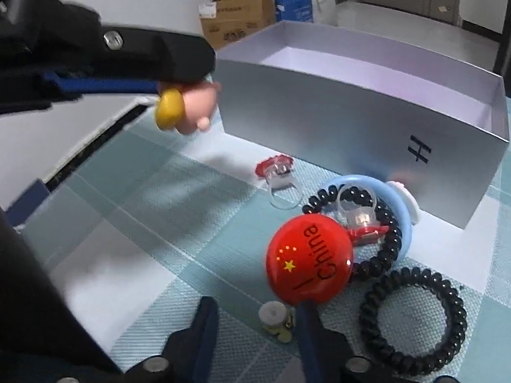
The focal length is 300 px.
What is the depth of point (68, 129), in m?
0.834
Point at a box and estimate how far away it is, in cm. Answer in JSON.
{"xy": [353, 102], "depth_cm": 13.8}
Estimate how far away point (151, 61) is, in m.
0.079
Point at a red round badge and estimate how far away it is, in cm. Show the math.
Pixel: (309, 255)
Edge pixels: (266, 261), (352, 256)
Size in the image = √((352 - 266)² + (261 - 256)²) = 86 px
Actual size ≈ 3.8 cm
Distance = focal length · actual size / size in the image = 300 · 3.8 / 86 = 13.3 cm
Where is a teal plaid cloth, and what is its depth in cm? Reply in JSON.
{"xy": [170, 215], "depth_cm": 17.5}
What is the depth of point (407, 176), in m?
0.148
